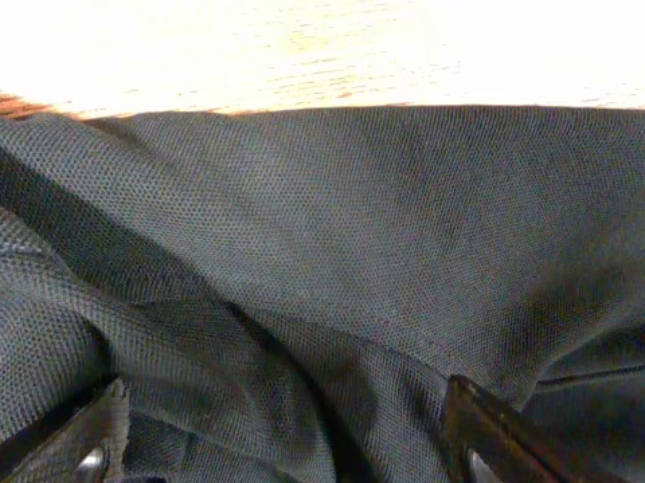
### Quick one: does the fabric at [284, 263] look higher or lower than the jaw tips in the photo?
higher

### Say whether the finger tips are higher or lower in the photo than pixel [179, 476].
higher

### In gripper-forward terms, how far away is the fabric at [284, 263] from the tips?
~36 millimeters

